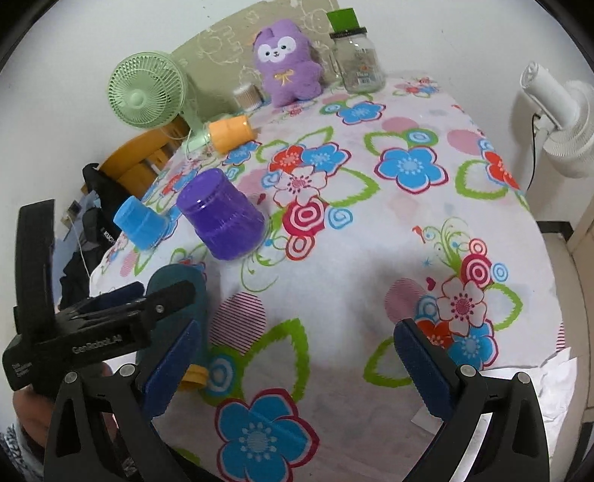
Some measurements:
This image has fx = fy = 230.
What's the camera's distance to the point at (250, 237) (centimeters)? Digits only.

22.3

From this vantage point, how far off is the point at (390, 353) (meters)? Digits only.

0.133

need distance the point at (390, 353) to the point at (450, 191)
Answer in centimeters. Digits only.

16.2

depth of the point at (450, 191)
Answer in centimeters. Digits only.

18.8

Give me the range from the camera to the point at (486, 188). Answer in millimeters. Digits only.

172

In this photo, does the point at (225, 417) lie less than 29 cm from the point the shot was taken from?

Yes.

